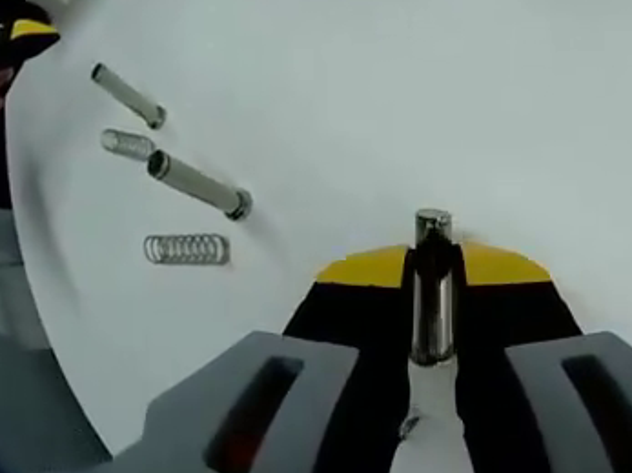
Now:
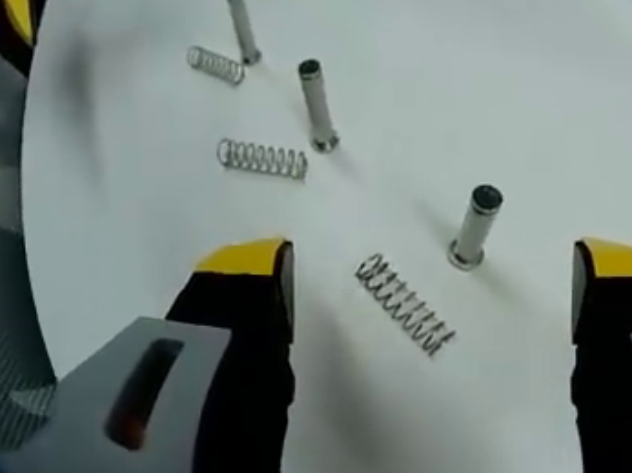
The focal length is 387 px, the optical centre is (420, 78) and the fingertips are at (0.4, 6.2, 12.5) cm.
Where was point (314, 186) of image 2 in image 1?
[238, 264]
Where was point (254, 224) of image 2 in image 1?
[200, 322]
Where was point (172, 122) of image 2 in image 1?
[111, 224]
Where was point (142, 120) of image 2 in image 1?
[90, 229]
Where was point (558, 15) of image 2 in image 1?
out of view
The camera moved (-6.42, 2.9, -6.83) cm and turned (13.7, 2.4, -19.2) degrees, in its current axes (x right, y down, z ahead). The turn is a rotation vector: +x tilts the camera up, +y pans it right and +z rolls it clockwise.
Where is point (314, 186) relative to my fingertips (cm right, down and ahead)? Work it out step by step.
Match in image 1: (238, 264)
Lens distortion: too large to triangulate
Depth by eye ≈ 19.3 cm
Right of the camera ≈ -5.6 cm
Down from the camera ≈ 5.7 cm
From the fingertips = (right, down, depth) - fingertips = (-5.6, 5.7, 19.3) - (0.4, 6.2, 12.5) = (-6.0, -0.5, 6.8) cm
Would closing now pinch that exact spot? no
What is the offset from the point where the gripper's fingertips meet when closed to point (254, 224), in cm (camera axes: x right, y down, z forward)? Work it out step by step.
Match in image 1: (200, 322)
Lens distortion: too large to triangulate
Depth by eye ≈ 17.2 cm
Right of the camera ≈ -8.4 cm
Down from the camera ≈ 7.4 cm
From the fingertips = (right, down, depth) - fingertips = (-8.4, 7.4, 17.2) - (0.4, 6.2, 12.5) = (-8.8, 1.2, 4.7) cm
Would closing now pinch that exact spot? no
